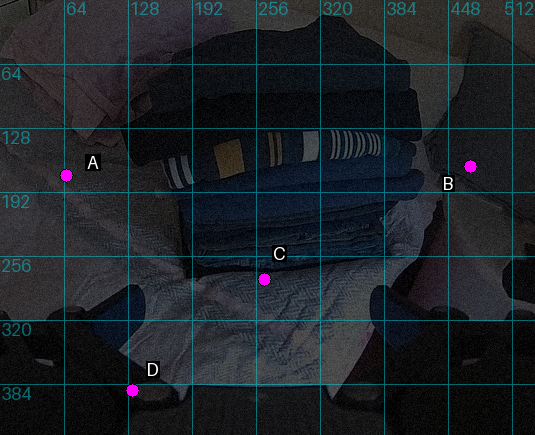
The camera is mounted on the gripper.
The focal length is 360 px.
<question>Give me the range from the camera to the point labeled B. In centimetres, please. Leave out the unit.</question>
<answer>76.7</answer>
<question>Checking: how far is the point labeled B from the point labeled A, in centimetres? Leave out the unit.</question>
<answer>93.8</answer>
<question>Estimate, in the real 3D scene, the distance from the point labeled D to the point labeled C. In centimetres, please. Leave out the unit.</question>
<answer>50.3</answer>
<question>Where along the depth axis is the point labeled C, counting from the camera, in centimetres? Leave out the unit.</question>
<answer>55.9</answer>
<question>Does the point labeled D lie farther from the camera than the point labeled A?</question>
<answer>no</answer>
